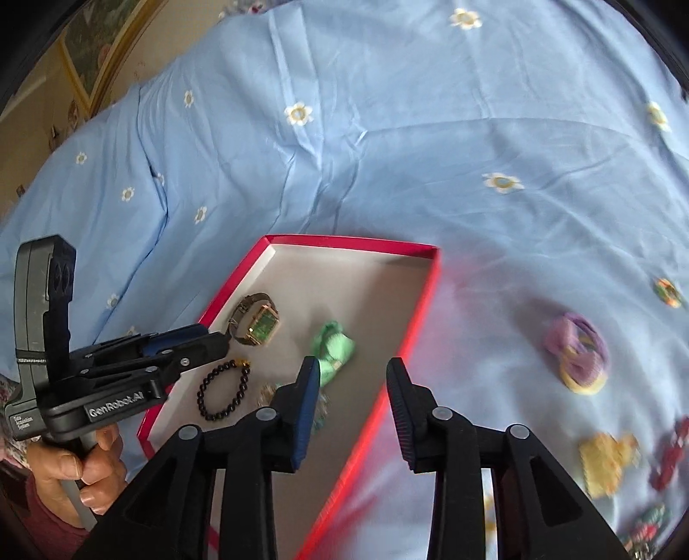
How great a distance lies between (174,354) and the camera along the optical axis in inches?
5.18

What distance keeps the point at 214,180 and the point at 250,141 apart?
5.70 inches

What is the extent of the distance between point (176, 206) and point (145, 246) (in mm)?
144

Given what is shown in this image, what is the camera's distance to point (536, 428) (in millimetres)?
117

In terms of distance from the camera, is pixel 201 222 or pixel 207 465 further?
pixel 201 222

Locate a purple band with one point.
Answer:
(577, 345)

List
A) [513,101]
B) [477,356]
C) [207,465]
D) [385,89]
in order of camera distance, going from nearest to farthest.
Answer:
[207,465] → [477,356] → [513,101] → [385,89]

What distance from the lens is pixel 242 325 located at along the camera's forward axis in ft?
0.842

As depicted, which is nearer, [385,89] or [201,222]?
[385,89]

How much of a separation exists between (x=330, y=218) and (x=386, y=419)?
0.796 feet

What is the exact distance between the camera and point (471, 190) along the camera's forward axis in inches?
9.89

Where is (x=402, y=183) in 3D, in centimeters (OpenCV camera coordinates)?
(6.5, -13.7, 30.1)

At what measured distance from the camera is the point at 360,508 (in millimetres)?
124

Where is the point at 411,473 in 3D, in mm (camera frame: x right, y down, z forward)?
(37, 108, 131)

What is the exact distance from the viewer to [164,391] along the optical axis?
104 millimetres

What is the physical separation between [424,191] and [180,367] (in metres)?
0.287

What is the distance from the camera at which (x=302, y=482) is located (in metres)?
0.146

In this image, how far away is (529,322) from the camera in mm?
156
